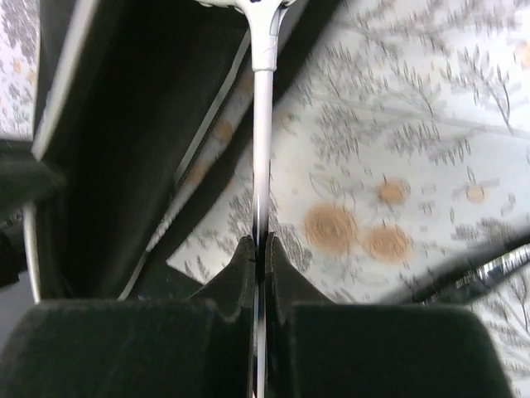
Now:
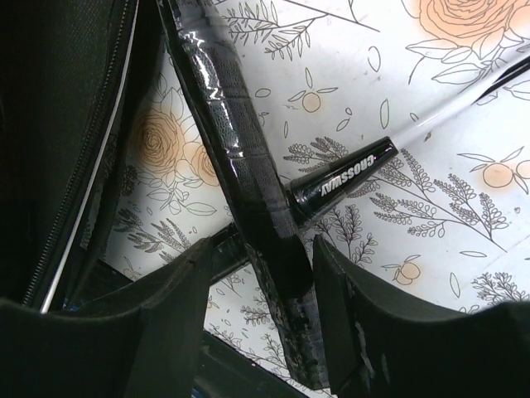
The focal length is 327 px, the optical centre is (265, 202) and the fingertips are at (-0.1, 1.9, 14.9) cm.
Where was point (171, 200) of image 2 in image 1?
[345, 275]
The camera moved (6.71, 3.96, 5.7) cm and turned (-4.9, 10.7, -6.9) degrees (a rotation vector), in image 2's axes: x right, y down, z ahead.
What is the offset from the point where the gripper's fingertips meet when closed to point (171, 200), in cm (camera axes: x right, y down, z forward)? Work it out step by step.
Match in image 1: (345, 275)
Lens distortion: small
With the camera's turn undone = (345, 275) rotated by (4.9, -10.7, 6.9) degrees = (275, 250)
Parallax in x = 275 - 171 = 104 px
Pixels from centre = 275 - 265 = 10 px
Depth = (focal length · move right - pixels from centre · move ahead) / parallax = (327 · 6.71 - 10 · 5.7) / 104 = (2194.17 - 57) / 104 = 2137.17 / 104 = 20.5 cm
Right of the camera = (x - centre x) · depth / focal length = (171 - 265) · 20.5 / 327 = -5.9 cm
Down from the camera = (y - centre y) · depth / focal length = (200 - 202) · 20.5 / 327 = -0.1 cm
Offset = (right, down, depth) - fingertips = (-5.9, -0.1, 20.5) - (-0.1, 1.9, 14.9) = (-5.8, -2.0, 5.6) cm
Between the fingers? no
